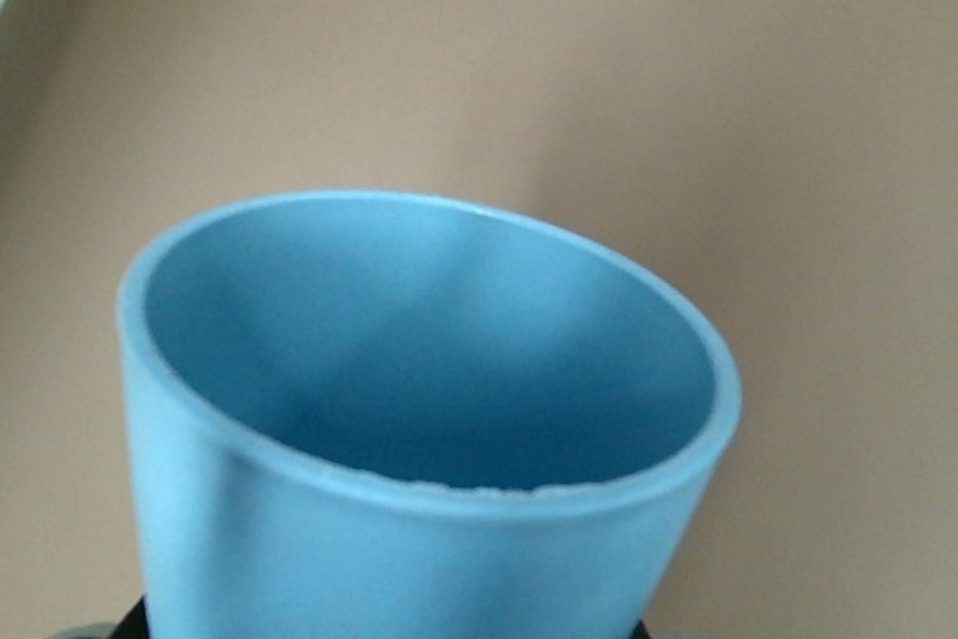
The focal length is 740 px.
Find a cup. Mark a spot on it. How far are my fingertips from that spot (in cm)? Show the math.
Where the fingertips would meet: pixel (391, 571), depth ~ 16.4 cm
Cup: pixel (423, 458), depth ~ 20.8 cm
Ahead = object depth - fingertip depth = 20.8 - 16.4 = 4.4 cm
Right of the fingertips ~ 0.6 cm
Down from the fingertips ~ -1.6 cm
Distance = sqrt(ahead**2 + right**2 + down**2) = sqrt(4.4**2 + 0.6**2 + (-1.6)**2) = 4.7 cm
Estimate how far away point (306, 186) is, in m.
0.457
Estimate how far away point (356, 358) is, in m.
0.194
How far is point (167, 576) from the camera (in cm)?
13.1
